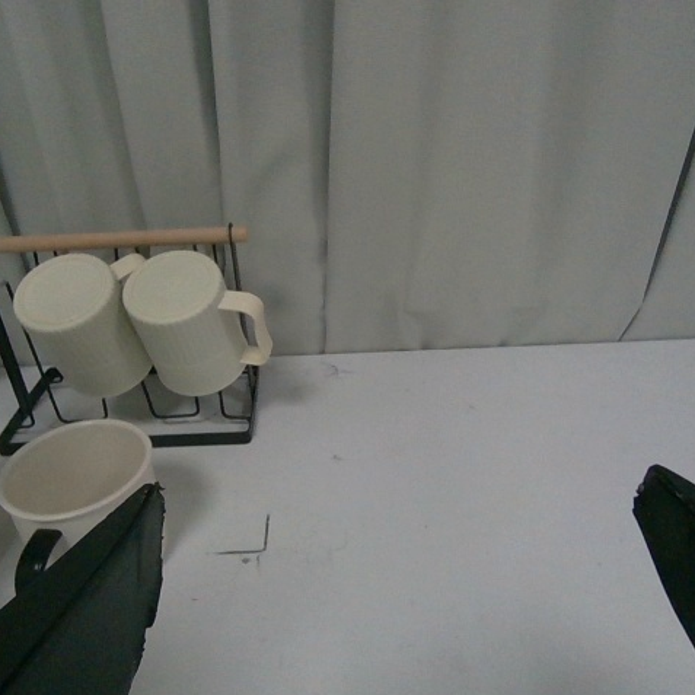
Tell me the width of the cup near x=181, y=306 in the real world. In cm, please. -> Something like 8.8 centimeters.
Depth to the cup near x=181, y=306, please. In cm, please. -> About 41.5 centimeters.
